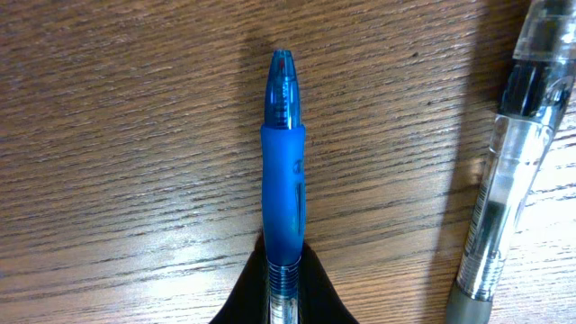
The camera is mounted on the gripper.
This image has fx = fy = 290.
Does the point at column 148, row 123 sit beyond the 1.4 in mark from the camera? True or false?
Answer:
True
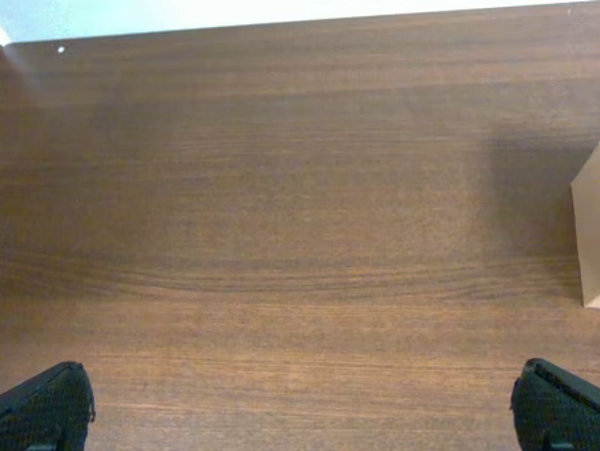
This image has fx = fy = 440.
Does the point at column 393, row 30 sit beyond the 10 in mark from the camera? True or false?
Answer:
True
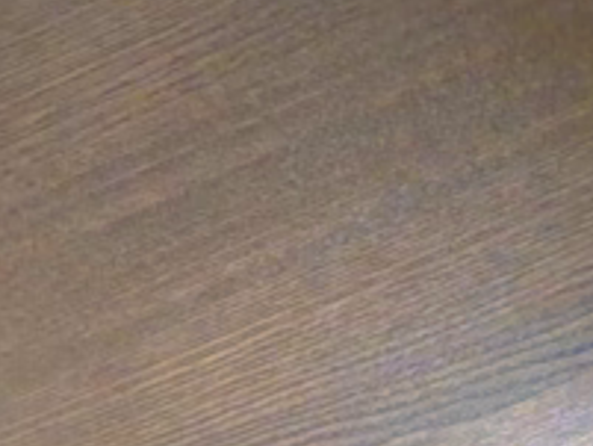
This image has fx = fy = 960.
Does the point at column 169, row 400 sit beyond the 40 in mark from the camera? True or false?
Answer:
False
